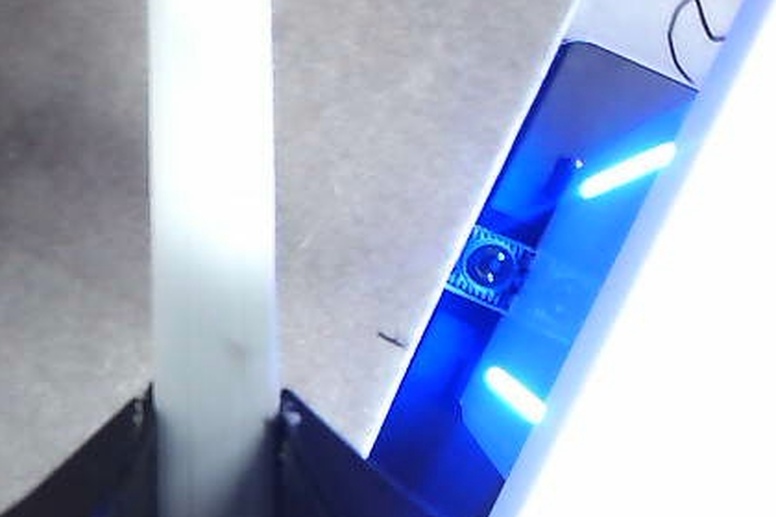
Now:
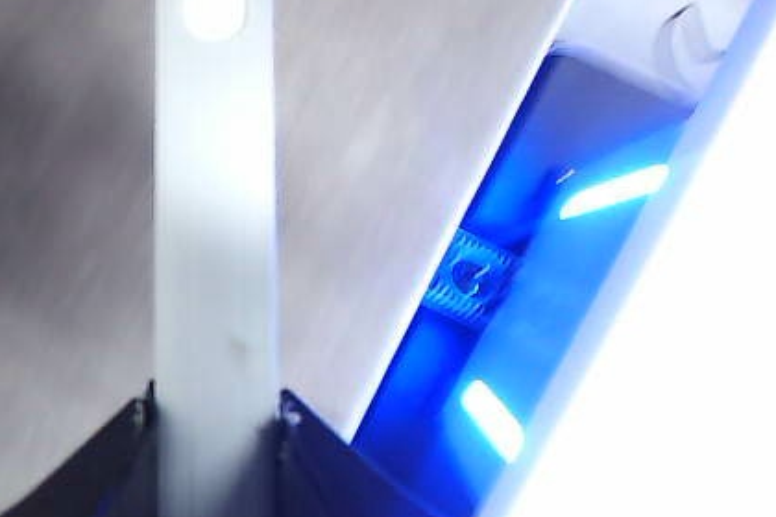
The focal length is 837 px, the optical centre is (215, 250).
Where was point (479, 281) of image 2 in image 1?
[493, 271]
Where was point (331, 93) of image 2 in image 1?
[387, 26]
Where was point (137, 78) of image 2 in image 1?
hidden
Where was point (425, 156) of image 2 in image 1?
[478, 82]
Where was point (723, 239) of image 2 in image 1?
[760, 152]
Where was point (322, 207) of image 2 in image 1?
[381, 133]
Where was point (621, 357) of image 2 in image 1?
[668, 266]
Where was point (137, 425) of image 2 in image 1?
on the gripper
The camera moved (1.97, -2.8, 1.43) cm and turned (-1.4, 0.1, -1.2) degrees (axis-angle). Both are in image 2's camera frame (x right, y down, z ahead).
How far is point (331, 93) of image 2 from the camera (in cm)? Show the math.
Match in image 1: (387, 26)
Lens distortion: small
Corrected for the turn = (387, 26) rotated by (1.4, -0.1, 1.2) degrees = (392, 8)
Parallax in y = 8 - 93 = -85 px
Pixels from centre = 8 - 250 = -242 px
Depth = (focal length · move down - pixels from centre · move ahead) / parallax = (837 · (-2.8) - (-242) · 1.43) / (-85) = (-2343.6 - (-346.06)) / (-85) = -1997.54 / (-85) = 23.5 cm
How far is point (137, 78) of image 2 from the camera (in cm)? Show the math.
Match in image 1: hidden, so can't triangulate
Depth ≈ 23.7 cm
